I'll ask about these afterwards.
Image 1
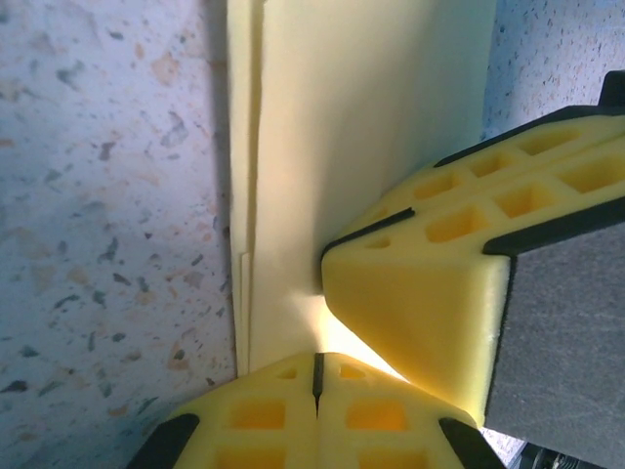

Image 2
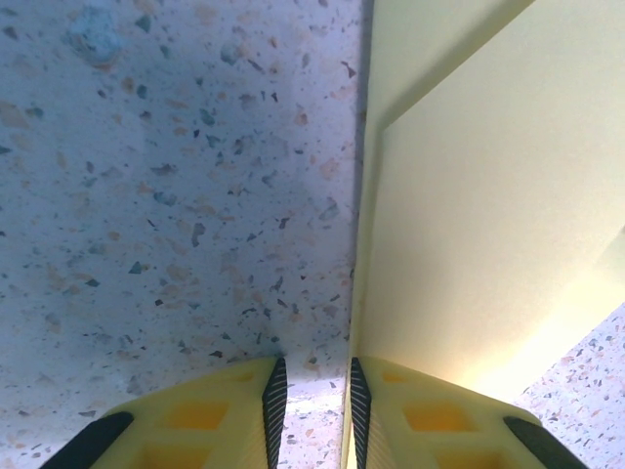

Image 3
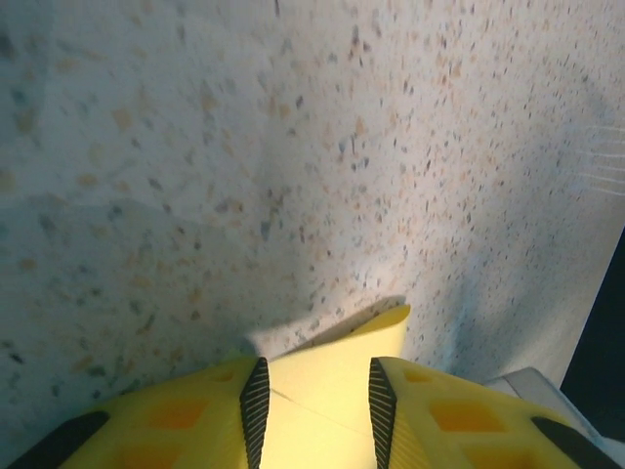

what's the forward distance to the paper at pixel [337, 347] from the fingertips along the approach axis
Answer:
about 1.9cm
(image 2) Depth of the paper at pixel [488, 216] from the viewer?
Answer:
about 9.0cm
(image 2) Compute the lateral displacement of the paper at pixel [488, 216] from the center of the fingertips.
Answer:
4.1cm to the right
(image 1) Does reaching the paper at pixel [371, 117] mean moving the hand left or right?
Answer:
right
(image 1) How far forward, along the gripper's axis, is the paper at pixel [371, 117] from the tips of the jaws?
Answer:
about 2.1cm
